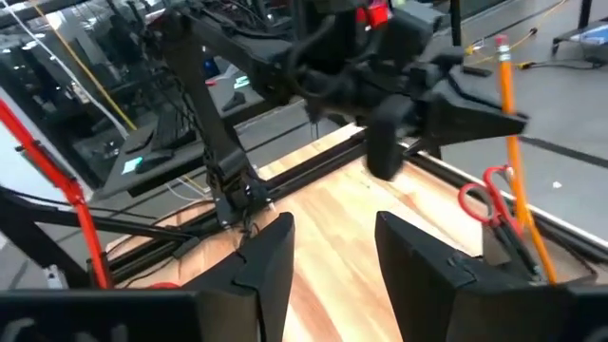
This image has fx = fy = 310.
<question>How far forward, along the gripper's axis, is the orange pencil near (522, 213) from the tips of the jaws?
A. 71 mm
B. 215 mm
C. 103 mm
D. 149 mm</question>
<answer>B. 215 mm</answer>
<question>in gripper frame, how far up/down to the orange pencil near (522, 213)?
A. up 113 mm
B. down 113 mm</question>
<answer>B. down 113 mm</answer>
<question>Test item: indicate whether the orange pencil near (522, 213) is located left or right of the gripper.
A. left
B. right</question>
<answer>B. right</answer>
